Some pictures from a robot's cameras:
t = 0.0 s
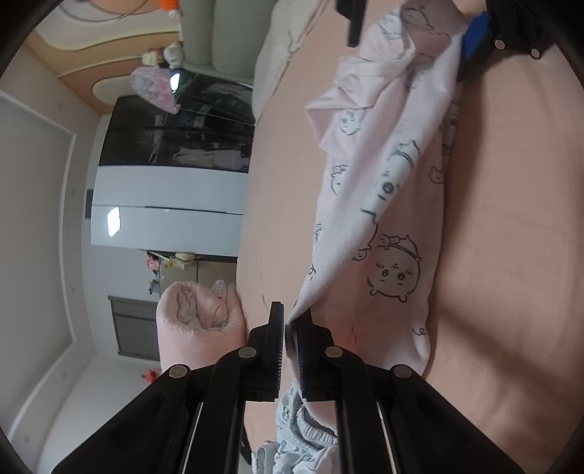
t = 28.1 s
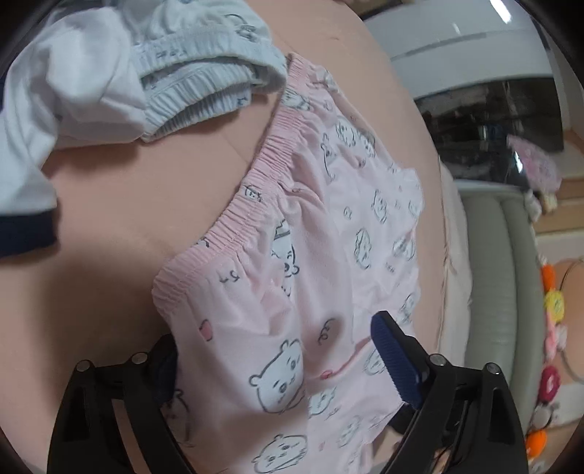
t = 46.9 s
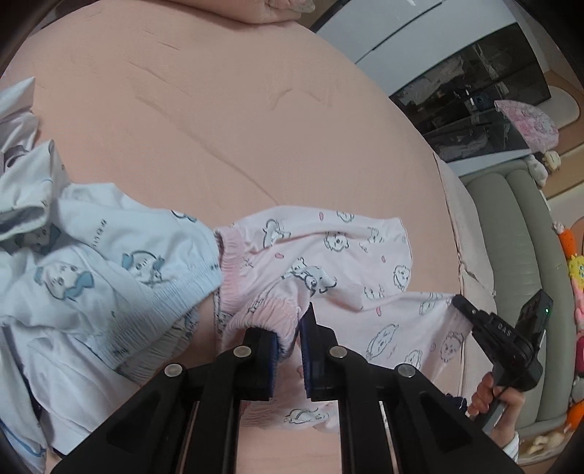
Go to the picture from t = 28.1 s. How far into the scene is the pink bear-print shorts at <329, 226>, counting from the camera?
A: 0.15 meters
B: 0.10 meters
A
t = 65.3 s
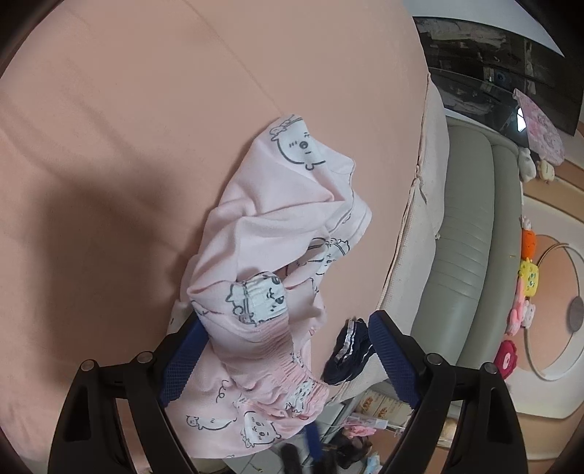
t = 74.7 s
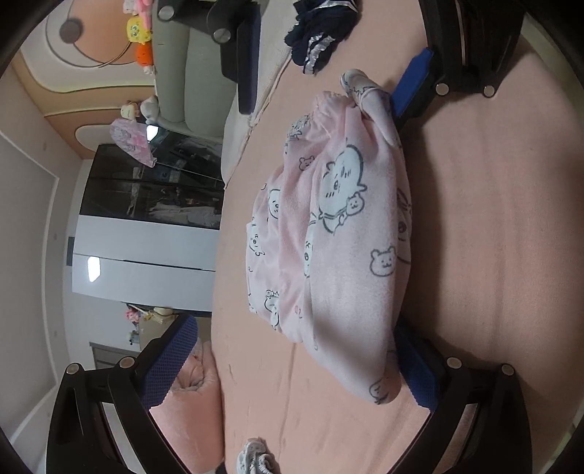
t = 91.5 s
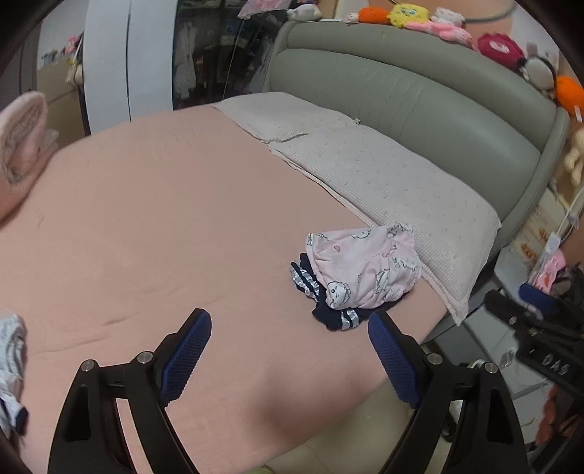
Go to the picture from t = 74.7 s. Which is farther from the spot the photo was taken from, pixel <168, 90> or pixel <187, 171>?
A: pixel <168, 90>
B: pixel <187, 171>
B
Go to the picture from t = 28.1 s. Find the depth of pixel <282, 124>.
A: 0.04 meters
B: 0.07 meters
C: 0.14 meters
C
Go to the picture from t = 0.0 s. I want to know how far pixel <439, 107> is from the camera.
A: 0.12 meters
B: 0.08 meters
B
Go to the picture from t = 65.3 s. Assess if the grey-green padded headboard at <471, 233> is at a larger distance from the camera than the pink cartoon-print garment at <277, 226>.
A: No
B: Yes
B
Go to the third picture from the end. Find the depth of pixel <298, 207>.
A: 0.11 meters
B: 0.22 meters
A
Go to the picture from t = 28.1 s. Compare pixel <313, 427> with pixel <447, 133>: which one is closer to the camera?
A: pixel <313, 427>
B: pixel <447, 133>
A
